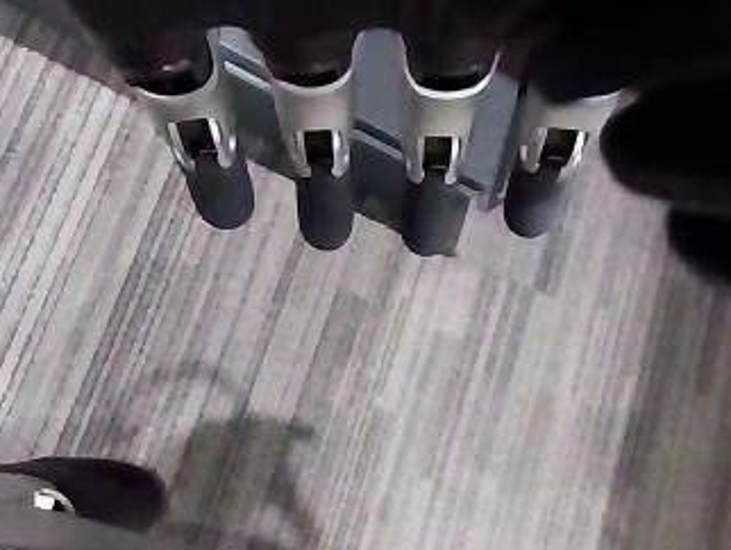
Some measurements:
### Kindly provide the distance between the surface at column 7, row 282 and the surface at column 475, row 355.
15.9 inches

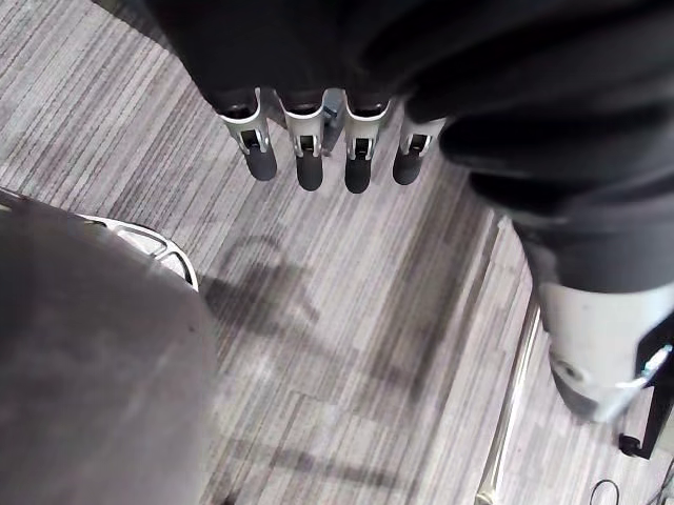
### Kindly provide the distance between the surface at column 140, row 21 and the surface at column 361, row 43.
25.9 inches

